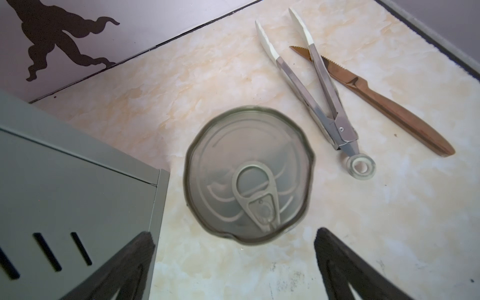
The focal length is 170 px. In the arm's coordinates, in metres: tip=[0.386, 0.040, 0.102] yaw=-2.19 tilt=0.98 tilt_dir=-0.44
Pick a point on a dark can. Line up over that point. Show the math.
Dark can: pixel (248, 174)
Spot straight below the gripper: (254, 238)
Error right in the picture ≈ -0.003 m
Error up in the picture ≈ 0.064 m
Picture right, in the arm's axes = (cos(yaw), sin(yaw)) = (cos(-2.19), sin(-2.19)) = (-0.580, -0.814)
Picture up, in the arm's axes = (-sin(yaw), cos(yaw)) = (0.814, -0.580)
Move = error right · picture right + error up · picture up = -0.003 · (-0.580, -0.814) + 0.064 · (0.814, -0.580) = (0.054, -0.035) m
New position = tip + move = (0.386, 0.040) + (0.054, -0.035) = (0.440, 0.005) m
Length of the move = √(0.054² + (-0.035)²) = 0.064 m
Lined up already (within 0.02 m)? 0.064 ≥ 0.02, so no
